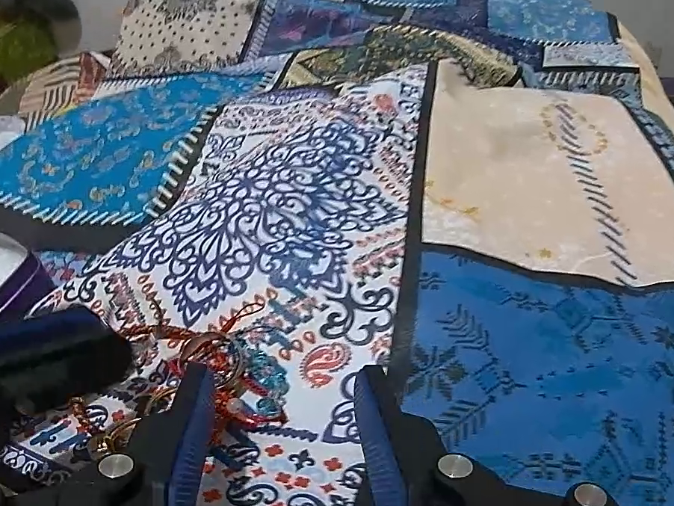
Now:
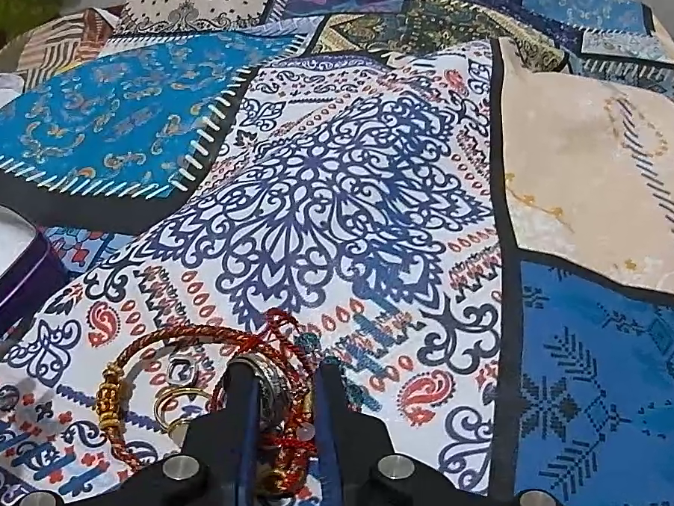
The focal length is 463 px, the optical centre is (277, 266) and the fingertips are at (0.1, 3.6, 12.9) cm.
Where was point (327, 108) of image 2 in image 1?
[275, 137]
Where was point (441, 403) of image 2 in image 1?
[338, 369]
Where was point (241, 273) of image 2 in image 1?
[182, 273]
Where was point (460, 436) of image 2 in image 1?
[352, 396]
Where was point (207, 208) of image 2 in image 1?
[160, 225]
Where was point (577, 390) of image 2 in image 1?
[466, 357]
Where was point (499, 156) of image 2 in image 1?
[422, 167]
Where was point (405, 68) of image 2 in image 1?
[344, 96]
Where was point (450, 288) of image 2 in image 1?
[353, 276]
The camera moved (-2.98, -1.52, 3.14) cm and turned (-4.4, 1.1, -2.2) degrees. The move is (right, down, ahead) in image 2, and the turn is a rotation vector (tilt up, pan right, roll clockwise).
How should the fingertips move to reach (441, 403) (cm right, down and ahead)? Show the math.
In image 1: (338, 369)
Lens distortion: too large to triangulate
Depth by eye ≈ 11.8 cm
Right of the camera ≈ 4.5 cm
Down from the camera ≈ 3.8 cm
From the fingertips = (right, down, depth) - fingertips = (4.5, 3.8, 11.8) - (0.1, 3.6, 12.9) = (4.4, 0.2, -1.1) cm
Between the fingers? maybe
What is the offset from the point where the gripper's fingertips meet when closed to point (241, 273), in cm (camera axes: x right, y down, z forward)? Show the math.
In image 1: (182, 273)
Lens distortion: small
Without the rotation = (182, 273) rotated by (4.4, -1.1, 2.2) degrees = (173, 234)
Disparity in x = 173 - 241 = -68 px
Pixels from centre = 173 - 277 = -104 px
Depth = (focal length * move right - pixels from centre * move ahead) / disparity = (463 * (-2.98) - (-104) * 3.14) / (-68) = (-1379.74 - (-326.56)) / (-68) = -1053.18 / (-68) = 15.5 cm
Right of the camera = (x - centre x) * depth / focal length = (241 - 277) * 15.5 / 463 = -1.2 cm
Down from the camera = (y - centre y) * depth / focal length = (273 - 266) * 15.5 / 463 = 0.2 cm
From the fingertips = (right, down, depth) - fingertips = (-1.2, 0.2, 15.5) - (0.1, 3.6, 12.9) = (-1.3, -3.4, 2.6) cm
Between the fingers? no
